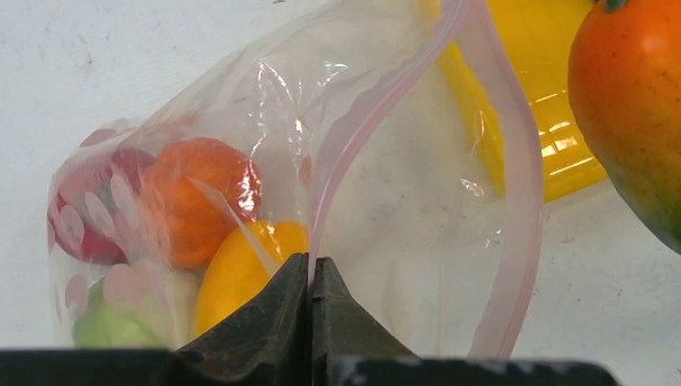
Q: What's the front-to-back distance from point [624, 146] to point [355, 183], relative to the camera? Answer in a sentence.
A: It's 25.1 cm farther away.
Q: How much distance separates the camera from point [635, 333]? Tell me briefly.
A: Close to 36.9 cm.
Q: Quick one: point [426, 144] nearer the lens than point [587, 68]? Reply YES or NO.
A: NO
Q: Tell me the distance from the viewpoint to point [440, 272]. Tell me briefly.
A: Depth: 37.2 cm.
